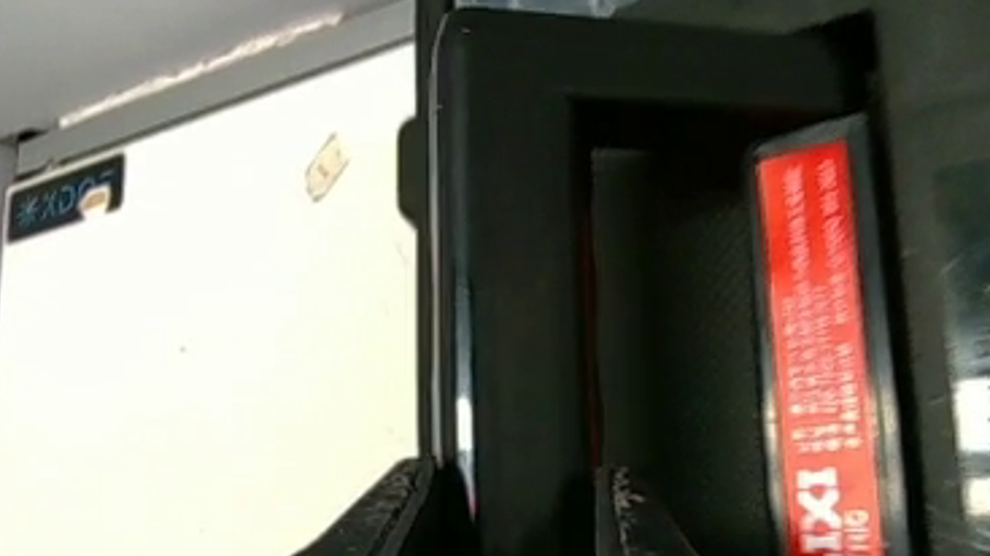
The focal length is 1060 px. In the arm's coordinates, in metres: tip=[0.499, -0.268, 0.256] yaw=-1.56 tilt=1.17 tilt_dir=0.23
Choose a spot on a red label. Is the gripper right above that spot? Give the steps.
Red label: pixel (826, 419)
Spot straight below the gripper: (518, 488)
Error right in the image: about 0.035 m
Error up in the image: about 0.013 m
Image right, in the arm's axes = (cos(yaw), sin(yaw)) = (cos(-1.56), sin(-1.56)) = (0.011, -1.000)
Image up, in the arm's axes = (-sin(yaw), cos(yaw)) = (1.000, 0.011)
Move = error right * image right + error up * image up = 0.035 * (0.011, -1.000) + 0.013 * (1.000, 0.011) = (0.013, -0.035) m
Goal = tip + move = (0.499, -0.268) + (0.013, -0.035) = (0.512, -0.303) m
Distance to move = sqrt(0.013^2 + (-0.035)^2) = 0.037 m
Lined up (within 0.02 m)? 0.037 >= 0.02, so no
